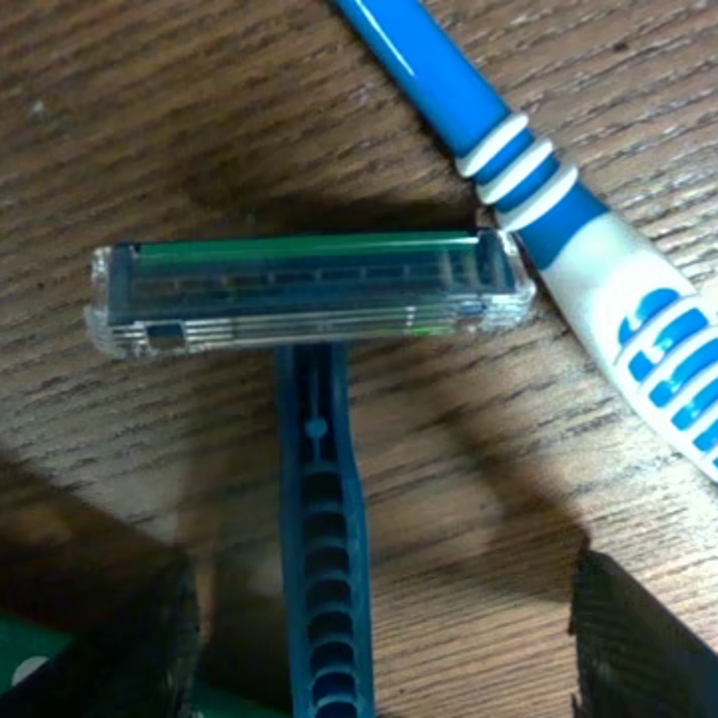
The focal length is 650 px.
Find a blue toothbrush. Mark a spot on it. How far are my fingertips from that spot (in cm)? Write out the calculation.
Where the fingertips would meet: pixel (361, 594), depth ≈ 9.5 cm
Blue toothbrush: pixel (637, 316), depth ≈ 6.8 cm
Forward = object depth - fingertip depth = 6.8 - 9.5 = -2.7 cm
Right of the fingertips ≈ 2.9 cm
Down from the fingertips ≈ -3.9 cm
Straight-line distance = √(forward² + right² + down²) = √((-2.7)² + 2.9² + (-3.9)²) = 5.6 cm
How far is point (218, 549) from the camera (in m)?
0.09
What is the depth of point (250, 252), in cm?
6.4
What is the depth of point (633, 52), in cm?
6.7
